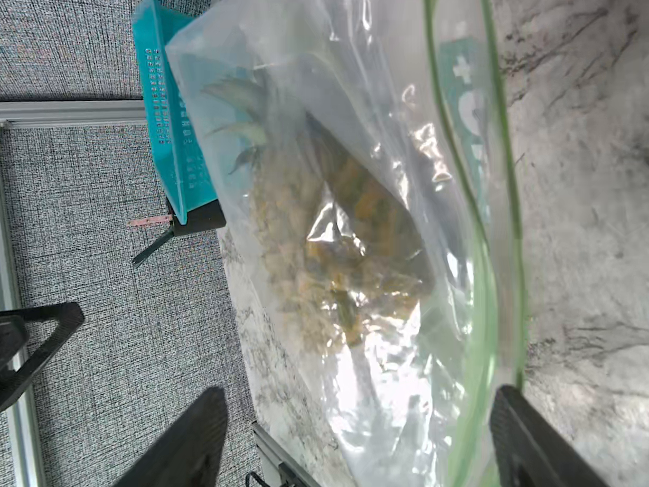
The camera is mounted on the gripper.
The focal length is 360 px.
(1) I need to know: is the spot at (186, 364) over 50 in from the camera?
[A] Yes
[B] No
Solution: [B] No
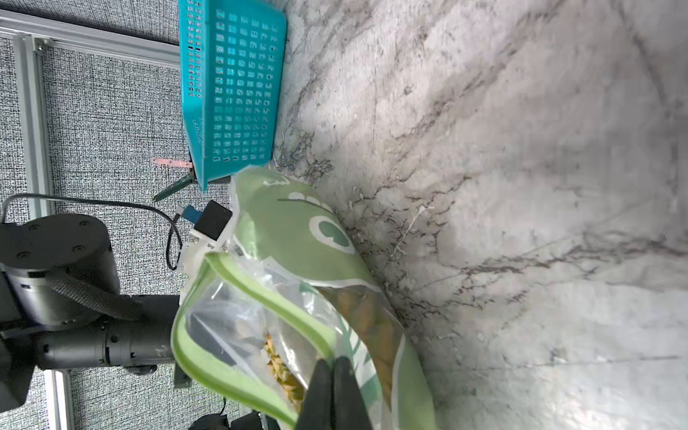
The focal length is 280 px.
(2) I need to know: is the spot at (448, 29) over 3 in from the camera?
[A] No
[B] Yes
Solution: [B] Yes
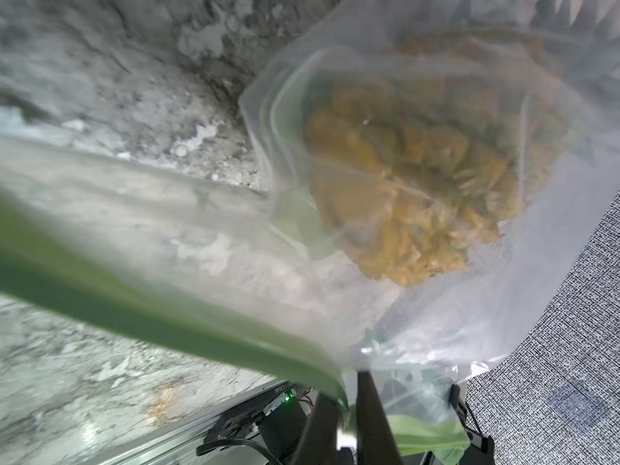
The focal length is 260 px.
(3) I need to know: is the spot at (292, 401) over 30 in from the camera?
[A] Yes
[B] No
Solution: [B] No
